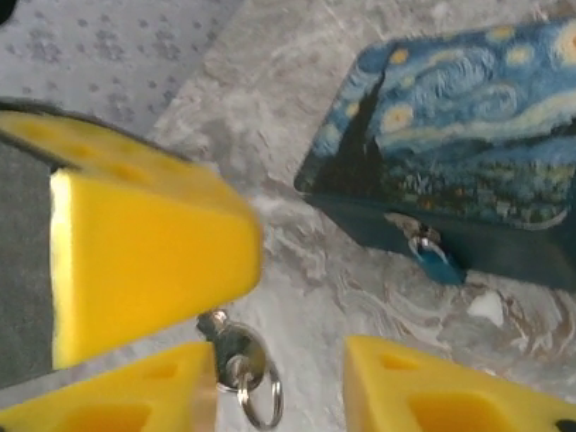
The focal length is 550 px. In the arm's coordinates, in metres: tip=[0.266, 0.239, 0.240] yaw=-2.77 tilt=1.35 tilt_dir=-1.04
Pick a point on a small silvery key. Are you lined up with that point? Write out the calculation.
Small silvery key: pixel (236, 353)
Spot straight below the gripper: below the picture
Error right in the picture ≈ -0.015 m
Error up in the picture ≈ 0.010 m
Picture right, in the arm's axes = (cos(yaw), sin(yaw)) = (cos(-2.77), sin(-2.77)) = (-0.932, -0.363)
Picture up, in the arm's axes = (-sin(yaw), cos(yaw)) = (0.363, -0.932)
Move = error right × picture right + error up × picture up = -0.015 × (-0.932, -0.363) + 0.010 × (0.363, -0.932) = (0.018, -0.004) m
Goal = tip + move = (0.266, 0.239) + (0.018, -0.004) = (0.284, 0.235) m
Length of the move = √(0.018² + (-0.004)²) = 0.018 m
Lined up (within 0.02 m)? 0.018 < 0.02, so yes
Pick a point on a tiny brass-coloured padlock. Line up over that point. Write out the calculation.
Tiny brass-coloured padlock: pixel (418, 239)
Spot straight below the gripper: below the picture
Error right in the picture ≈ -0.027 m
Error up in the picture ≈ 0.160 m
Picture right, in the arm's axes = (cos(yaw), sin(yaw)) = (cos(-2.77), sin(-2.77)) = (-0.932, -0.363)
Picture up, in the arm's axes = (-sin(yaw), cos(yaw)) = (0.363, -0.932)
Move = error right × picture right + error up × picture up = -0.027 × (-0.932, -0.363) + 0.160 × (0.363, -0.932) = (0.083, -0.139) m
Goal = tip + move = (0.266, 0.239) + (0.083, -0.139) = (0.349, 0.100) m
Length of the move = √(0.083² + (-0.139)²) = 0.162 m
Lined up already (within 0.02 m)? 0.162 ≥ 0.02, so no
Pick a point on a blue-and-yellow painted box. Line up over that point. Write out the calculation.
Blue-and-yellow painted box: pixel (484, 134)
Spot straight below the gripper: below the picture
Error right in the picture ≈ 0.033 m
Error up in the picture ≈ 0.176 m
Picture right, in the arm's axes = (cos(yaw), sin(yaw)) = (cos(-2.77), sin(-2.77)) = (-0.932, -0.363)
Picture up, in the arm's axes = (-sin(yaw), cos(yaw)) = (0.363, -0.932)
Move = error right × picture right + error up × picture up = 0.033 × (-0.932, -0.363) + 0.176 × (0.363, -0.932) = (0.033, -0.176) m
Goal = tip + move = (0.266, 0.239) + (0.033, -0.176) = (0.299, 0.063) m
Length of the move = √(0.033² + (-0.176)²) = 0.179 m
Lined up already (within 0.02 m)? 0.179 ≥ 0.02, so no
